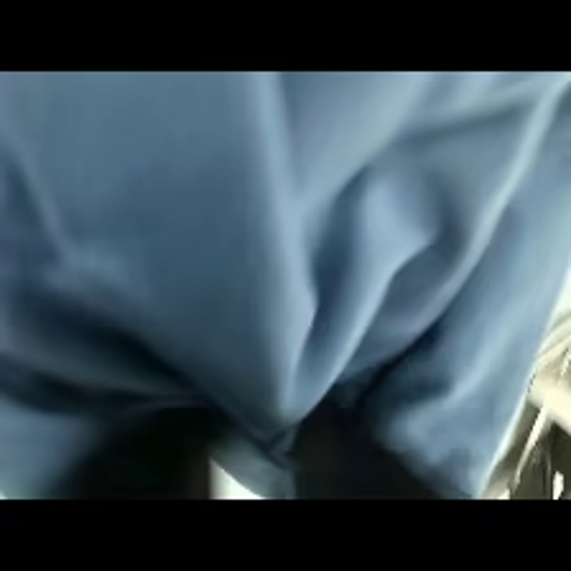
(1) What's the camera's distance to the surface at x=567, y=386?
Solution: 16.2in from the camera.
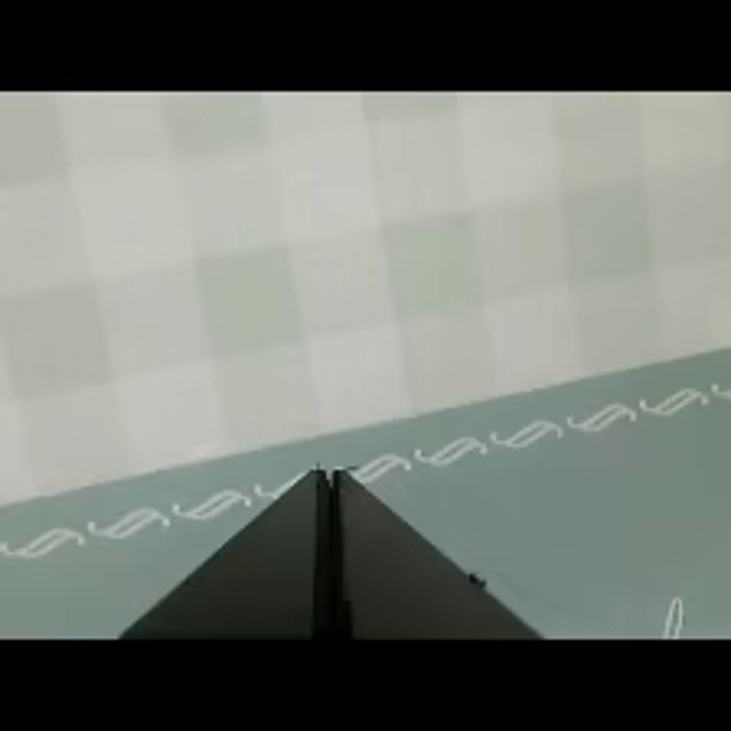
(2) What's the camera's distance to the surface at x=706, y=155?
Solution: 13.4in from the camera.
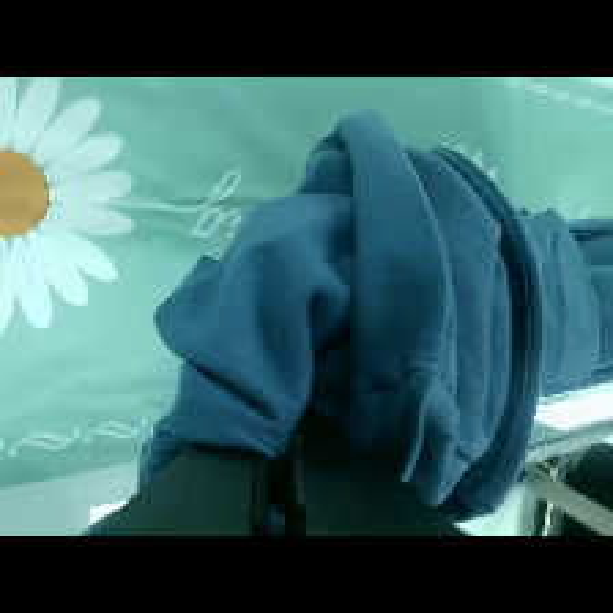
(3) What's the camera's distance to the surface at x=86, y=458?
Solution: 12.1in from the camera.
